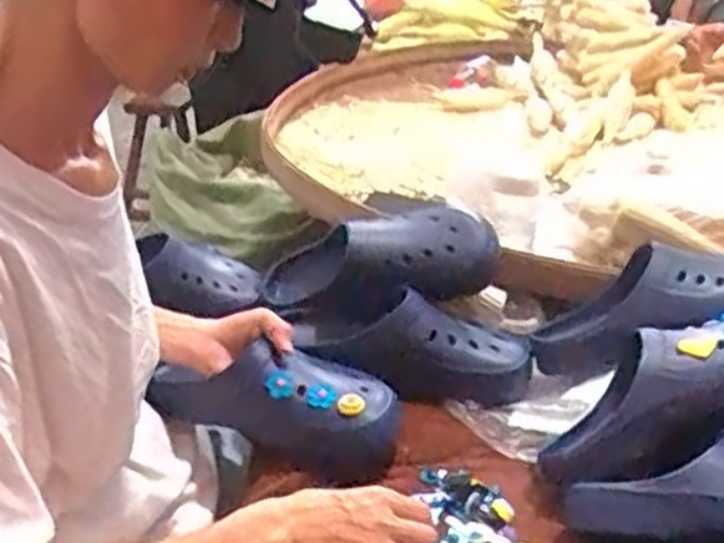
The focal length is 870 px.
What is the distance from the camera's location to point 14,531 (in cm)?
58.4

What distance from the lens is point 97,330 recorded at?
27.93 inches

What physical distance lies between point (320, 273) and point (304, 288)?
3.0 cm

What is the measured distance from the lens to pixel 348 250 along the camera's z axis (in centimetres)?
103.1

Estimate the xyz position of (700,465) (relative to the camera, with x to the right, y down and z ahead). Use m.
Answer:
(0.269, 0.154, 0.688)

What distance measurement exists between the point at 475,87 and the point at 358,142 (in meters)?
0.506

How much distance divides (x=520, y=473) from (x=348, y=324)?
11.13 inches

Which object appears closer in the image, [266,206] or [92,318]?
[92,318]

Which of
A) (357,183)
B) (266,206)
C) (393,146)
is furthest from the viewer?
(266,206)

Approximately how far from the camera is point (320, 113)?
1.755 meters

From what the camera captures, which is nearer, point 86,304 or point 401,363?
point 86,304

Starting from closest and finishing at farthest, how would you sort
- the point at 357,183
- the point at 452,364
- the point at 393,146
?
the point at 452,364, the point at 357,183, the point at 393,146

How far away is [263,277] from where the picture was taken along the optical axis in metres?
1.133

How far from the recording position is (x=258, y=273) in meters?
1.149

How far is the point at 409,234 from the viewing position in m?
1.006

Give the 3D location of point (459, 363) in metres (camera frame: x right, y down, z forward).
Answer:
(0.105, 0.099, 0.945)

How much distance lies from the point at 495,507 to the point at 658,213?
1.485 feet

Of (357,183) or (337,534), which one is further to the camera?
(357,183)

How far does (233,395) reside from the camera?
863 millimetres

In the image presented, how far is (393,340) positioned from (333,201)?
10.33 inches

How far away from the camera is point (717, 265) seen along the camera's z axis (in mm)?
925

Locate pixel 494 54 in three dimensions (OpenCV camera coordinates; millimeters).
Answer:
(336, -554, 2212)

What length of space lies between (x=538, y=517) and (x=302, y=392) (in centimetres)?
24.2
